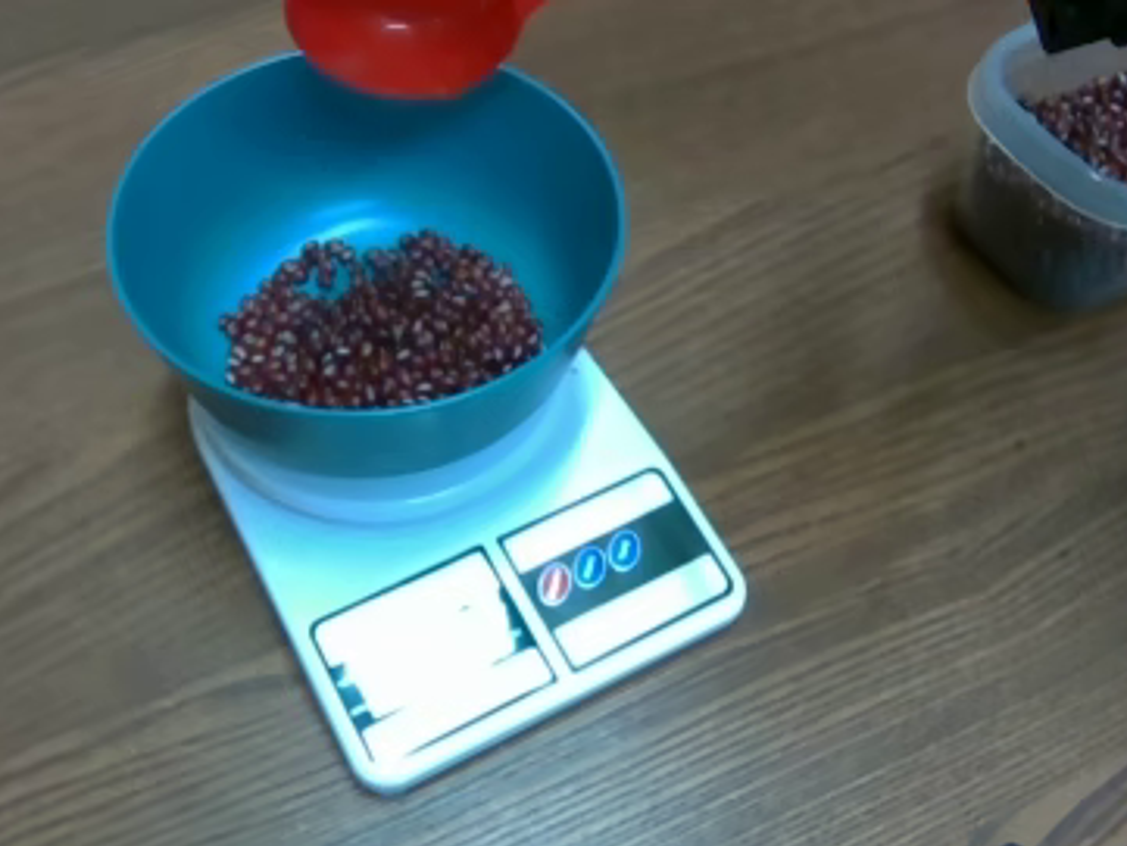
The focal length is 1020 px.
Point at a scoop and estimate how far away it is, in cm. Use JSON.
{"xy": [407, 48], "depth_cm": 28.5}
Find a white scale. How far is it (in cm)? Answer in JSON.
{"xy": [485, 582], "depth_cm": 35.6}
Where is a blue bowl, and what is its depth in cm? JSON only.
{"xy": [288, 160], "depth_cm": 38.4}
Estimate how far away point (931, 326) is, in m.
0.441
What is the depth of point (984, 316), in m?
0.443
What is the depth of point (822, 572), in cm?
38.1
